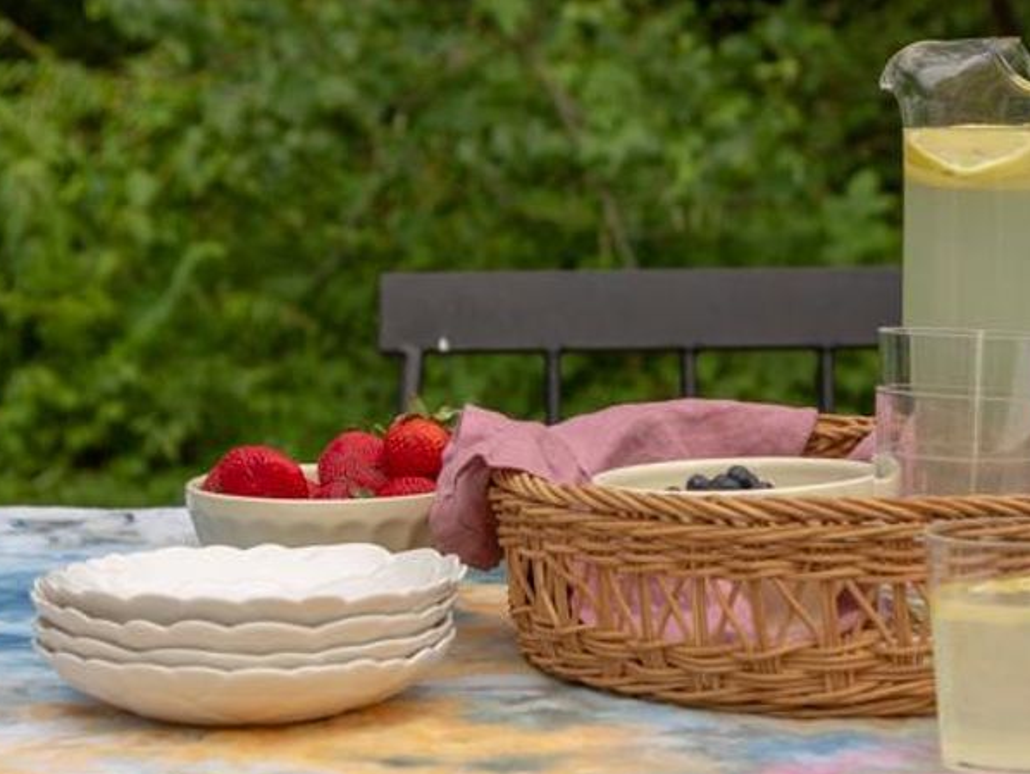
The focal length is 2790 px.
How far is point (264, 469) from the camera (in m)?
1.515
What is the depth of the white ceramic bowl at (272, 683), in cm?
126.1
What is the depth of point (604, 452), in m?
1.537
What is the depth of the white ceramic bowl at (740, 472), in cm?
149.6
